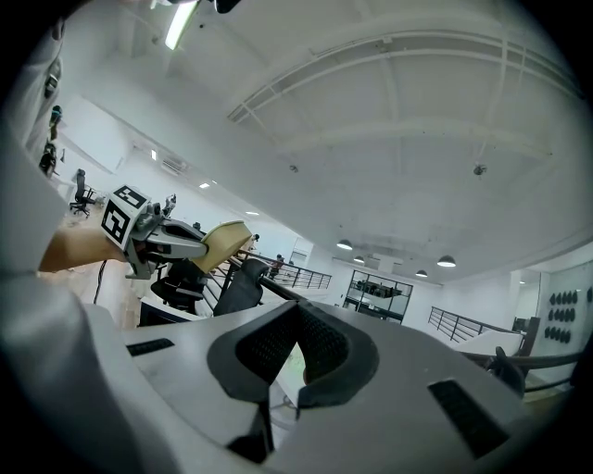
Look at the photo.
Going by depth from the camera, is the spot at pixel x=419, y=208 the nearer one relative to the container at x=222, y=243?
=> No
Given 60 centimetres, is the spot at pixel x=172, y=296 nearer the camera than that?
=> No
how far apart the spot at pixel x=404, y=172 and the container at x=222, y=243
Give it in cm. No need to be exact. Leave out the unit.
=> 358
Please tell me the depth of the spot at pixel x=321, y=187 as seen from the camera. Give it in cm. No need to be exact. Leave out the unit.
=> 428
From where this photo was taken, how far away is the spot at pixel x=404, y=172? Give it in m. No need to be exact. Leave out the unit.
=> 2.47
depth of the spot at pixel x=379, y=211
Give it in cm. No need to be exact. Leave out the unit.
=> 409
